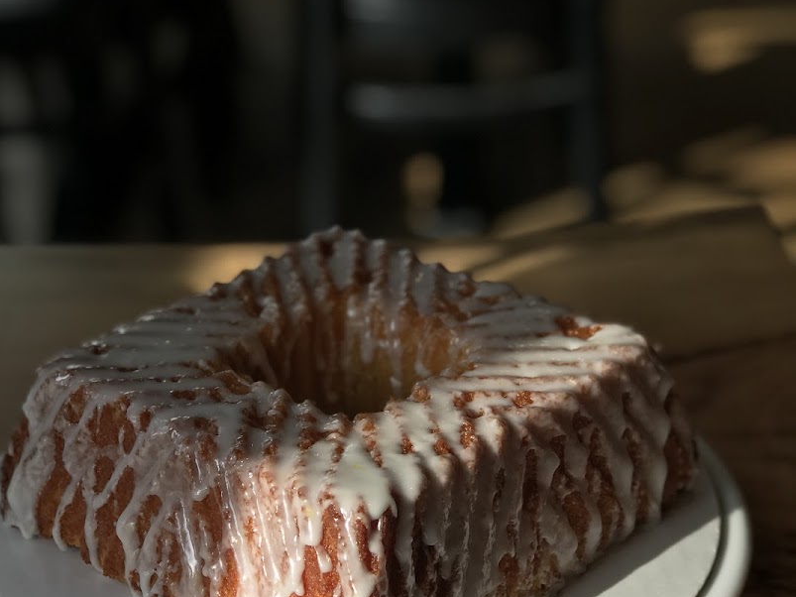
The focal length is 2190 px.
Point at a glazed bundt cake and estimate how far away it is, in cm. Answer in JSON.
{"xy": [349, 463], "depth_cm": 74.8}
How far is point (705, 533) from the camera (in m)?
0.81
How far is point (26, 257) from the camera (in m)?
1.10
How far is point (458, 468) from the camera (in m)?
0.75
